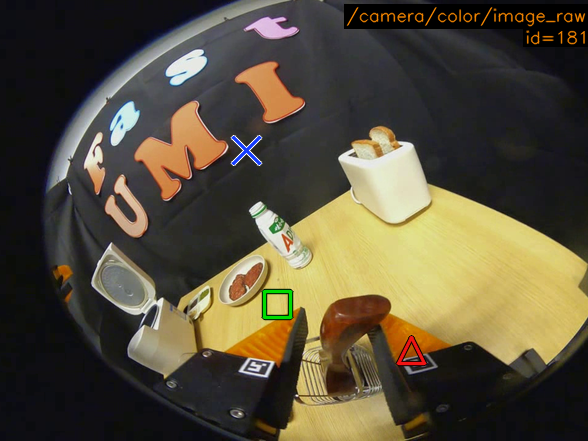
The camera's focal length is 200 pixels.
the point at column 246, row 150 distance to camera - 27 in
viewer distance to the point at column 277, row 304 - 16 in
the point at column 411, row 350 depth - 3 in
